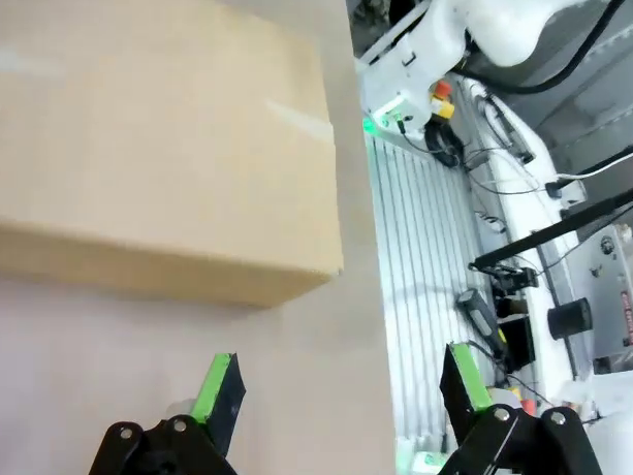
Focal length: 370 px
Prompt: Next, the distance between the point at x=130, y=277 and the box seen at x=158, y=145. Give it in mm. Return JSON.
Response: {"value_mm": 93}

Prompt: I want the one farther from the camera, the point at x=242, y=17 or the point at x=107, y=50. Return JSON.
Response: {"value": "point at x=242, y=17"}

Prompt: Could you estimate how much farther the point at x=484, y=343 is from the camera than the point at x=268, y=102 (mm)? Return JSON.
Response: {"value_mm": 466}

